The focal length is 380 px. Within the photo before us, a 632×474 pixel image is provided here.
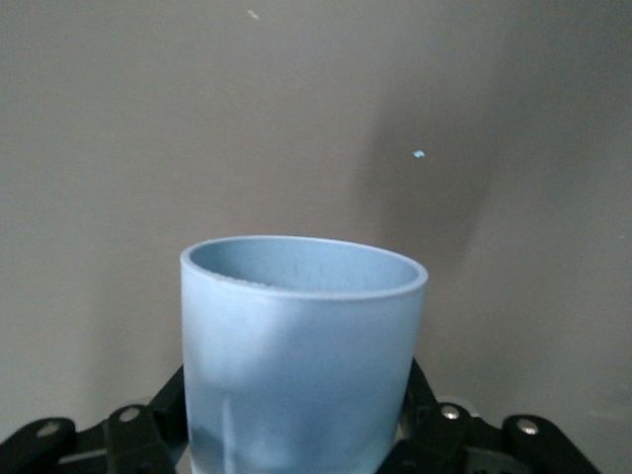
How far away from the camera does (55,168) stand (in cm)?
29.8

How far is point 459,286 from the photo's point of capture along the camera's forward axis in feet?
0.986

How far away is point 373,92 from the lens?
27.4 centimetres

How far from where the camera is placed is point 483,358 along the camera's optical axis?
312 millimetres

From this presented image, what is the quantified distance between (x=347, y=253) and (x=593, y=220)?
0.752ft

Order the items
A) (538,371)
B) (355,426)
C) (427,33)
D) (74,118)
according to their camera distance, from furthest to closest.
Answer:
(538,371) > (74,118) > (427,33) > (355,426)

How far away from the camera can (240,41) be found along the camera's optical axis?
27.1 cm

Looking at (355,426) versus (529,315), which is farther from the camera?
(529,315)

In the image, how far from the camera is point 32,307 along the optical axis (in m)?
0.324

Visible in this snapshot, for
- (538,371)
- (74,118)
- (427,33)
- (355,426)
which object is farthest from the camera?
(538,371)

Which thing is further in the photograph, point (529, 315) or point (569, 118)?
point (529, 315)

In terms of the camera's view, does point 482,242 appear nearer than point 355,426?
No

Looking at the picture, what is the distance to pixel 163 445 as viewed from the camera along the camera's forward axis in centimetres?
9.1

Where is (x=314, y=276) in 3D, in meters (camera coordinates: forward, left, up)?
(0.165, 0.002, -0.017)

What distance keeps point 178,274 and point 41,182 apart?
0.129m

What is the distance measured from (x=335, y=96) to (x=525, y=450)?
0.243 meters

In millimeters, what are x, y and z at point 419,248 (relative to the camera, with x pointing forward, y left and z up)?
(296, -78, -8)

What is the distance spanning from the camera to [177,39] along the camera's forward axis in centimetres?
27.3

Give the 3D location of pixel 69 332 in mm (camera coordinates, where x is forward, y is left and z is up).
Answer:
(328, 216, -81)

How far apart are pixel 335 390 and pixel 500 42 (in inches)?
10.63

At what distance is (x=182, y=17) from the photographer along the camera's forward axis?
27.0 cm

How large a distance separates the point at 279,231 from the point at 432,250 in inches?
4.68
